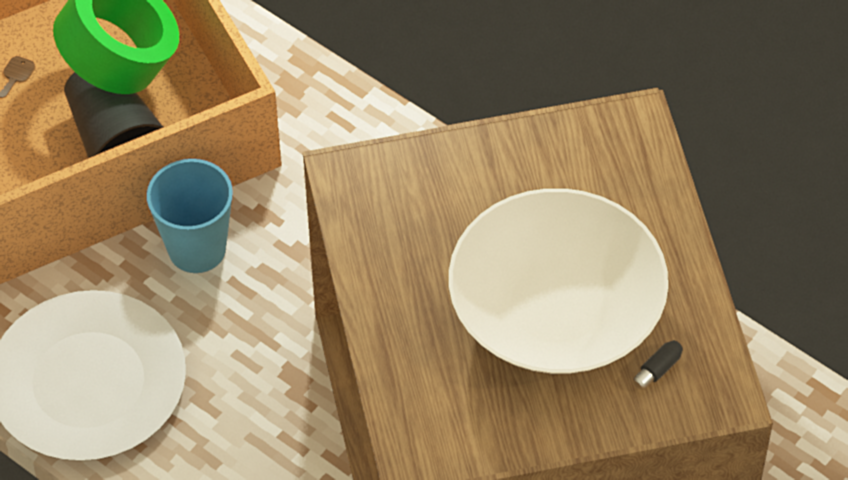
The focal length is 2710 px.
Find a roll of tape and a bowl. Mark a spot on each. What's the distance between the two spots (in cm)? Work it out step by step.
Roll of tape: at (110, 55), depth ≈ 253.3 cm
Bowl: at (558, 280), depth ≈ 222.6 cm
Gap across the image ≈ 45.2 cm
Depth gap = 253.3 − 222.6 = 30.7 cm
Straight-line distance = √(gap across the image² + depth gap²) = √(45.2² + 30.7²) = 54.6 cm
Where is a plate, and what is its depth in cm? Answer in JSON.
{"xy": [89, 375], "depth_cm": 248.5}
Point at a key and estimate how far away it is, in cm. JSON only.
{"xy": [17, 73], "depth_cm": 267.5}
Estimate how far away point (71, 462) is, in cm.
243.9
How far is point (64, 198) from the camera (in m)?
2.490
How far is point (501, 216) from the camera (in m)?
2.227
